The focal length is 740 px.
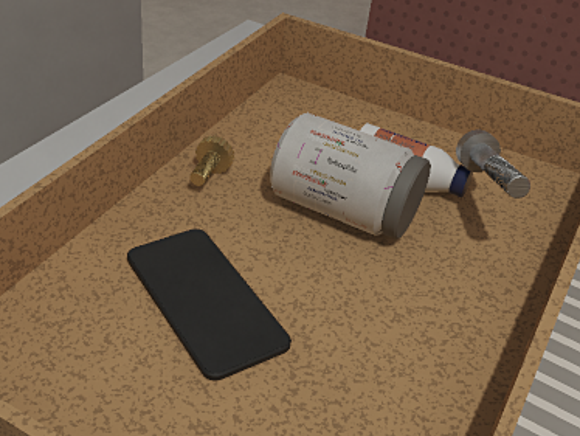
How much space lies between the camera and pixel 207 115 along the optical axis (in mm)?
794

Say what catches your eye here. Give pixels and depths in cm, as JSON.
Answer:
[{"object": "phone", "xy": [208, 304], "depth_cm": 59.3}, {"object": "bolt", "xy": [492, 163], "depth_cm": 66.3}]

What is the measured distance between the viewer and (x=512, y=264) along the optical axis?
684 mm

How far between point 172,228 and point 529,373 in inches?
13.16

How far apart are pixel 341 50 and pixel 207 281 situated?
0.378 metres

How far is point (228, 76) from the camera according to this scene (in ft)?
2.646

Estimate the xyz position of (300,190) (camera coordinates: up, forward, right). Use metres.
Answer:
(0.025, 0.676, 0.009)

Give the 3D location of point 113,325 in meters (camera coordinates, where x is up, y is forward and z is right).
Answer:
(-0.085, 0.576, -0.140)

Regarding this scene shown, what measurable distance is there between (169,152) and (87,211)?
0.128 m

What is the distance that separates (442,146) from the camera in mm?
829

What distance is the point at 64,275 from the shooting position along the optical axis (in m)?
0.613

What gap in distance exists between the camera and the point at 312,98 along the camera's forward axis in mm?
884

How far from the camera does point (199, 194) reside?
0.718 meters

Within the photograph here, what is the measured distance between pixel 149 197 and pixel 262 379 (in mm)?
239

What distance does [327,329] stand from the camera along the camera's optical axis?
0.597 metres
